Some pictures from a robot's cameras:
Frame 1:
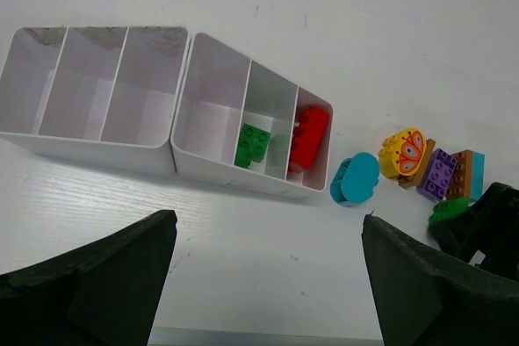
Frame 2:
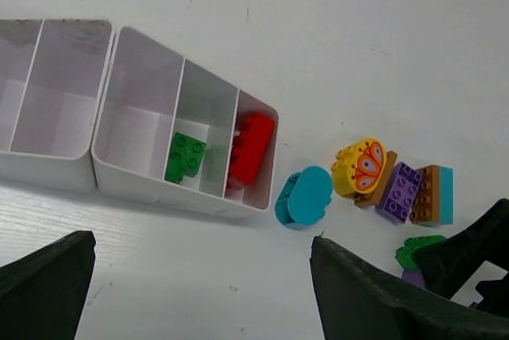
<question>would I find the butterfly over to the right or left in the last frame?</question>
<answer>right</answer>
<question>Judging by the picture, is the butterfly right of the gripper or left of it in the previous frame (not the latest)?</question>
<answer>right</answer>
